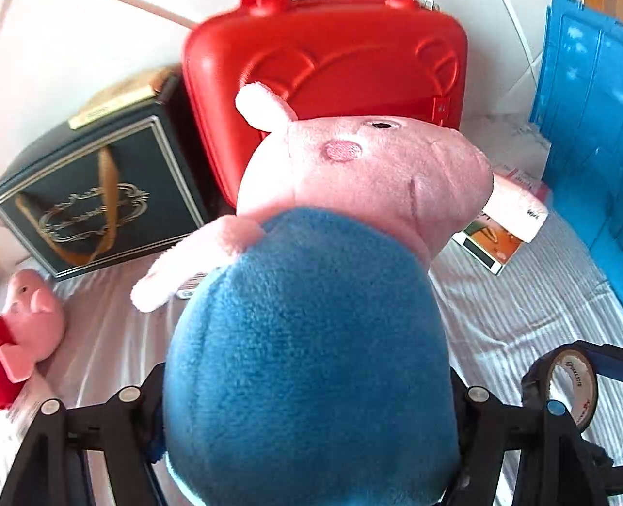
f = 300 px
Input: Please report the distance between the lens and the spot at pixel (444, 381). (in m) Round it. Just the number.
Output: 0.08
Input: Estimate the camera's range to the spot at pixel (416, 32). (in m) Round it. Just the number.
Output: 0.21
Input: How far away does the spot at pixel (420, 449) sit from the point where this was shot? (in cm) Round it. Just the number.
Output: 6
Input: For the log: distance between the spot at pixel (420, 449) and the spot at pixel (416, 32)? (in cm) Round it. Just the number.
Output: 30
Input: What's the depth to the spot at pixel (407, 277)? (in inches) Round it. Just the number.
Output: 4
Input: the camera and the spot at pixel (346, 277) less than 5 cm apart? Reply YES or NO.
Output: NO.
